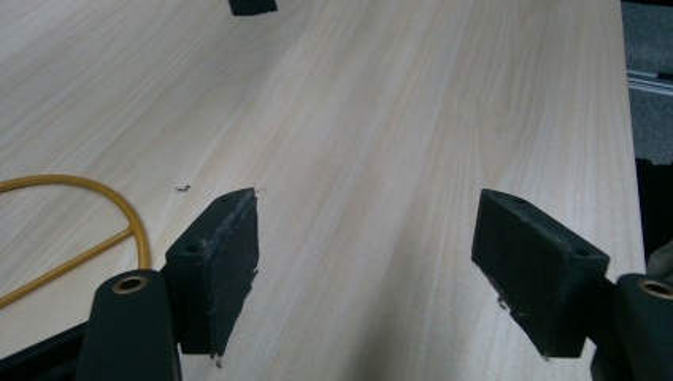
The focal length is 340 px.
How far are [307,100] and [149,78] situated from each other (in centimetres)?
11.9

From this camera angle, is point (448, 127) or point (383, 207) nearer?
point (383, 207)

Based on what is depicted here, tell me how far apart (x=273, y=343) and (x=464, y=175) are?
0.415 feet

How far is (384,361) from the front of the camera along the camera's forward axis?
13.7cm

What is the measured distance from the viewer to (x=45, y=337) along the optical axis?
0.149 metres

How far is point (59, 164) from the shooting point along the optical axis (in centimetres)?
20.5

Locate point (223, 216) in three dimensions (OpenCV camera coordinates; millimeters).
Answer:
(-27, 6, 82)

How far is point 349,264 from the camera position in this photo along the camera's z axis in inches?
6.32

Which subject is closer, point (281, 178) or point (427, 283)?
point (427, 283)

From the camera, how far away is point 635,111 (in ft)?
3.659

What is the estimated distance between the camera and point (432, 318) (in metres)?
0.145

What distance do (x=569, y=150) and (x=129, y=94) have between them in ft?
0.923

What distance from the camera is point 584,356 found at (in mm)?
117

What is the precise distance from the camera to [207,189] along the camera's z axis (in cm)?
18.9

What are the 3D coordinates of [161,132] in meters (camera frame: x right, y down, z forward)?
(-0.109, -0.036, 0.215)

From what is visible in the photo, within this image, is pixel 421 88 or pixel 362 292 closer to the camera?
pixel 362 292

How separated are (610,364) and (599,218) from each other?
13.0 centimetres

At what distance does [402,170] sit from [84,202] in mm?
175

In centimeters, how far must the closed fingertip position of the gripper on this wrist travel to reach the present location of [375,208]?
6.5

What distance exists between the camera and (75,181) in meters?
0.193

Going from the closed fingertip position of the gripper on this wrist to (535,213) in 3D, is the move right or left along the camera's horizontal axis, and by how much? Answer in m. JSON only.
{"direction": "right", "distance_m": 0.038}

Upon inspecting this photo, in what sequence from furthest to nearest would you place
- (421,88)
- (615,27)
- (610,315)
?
1. (615,27)
2. (421,88)
3. (610,315)

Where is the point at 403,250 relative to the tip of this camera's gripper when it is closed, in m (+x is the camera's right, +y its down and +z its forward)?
(0.022, 0.022, 0.051)

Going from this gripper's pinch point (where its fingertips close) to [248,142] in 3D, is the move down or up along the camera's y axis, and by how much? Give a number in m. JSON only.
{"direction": "up", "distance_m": 0.035}

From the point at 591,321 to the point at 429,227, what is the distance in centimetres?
9.9

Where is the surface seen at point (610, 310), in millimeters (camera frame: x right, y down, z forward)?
(53, 23, 66)

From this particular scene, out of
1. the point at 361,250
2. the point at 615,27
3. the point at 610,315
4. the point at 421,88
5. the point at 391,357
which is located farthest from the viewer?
the point at 615,27
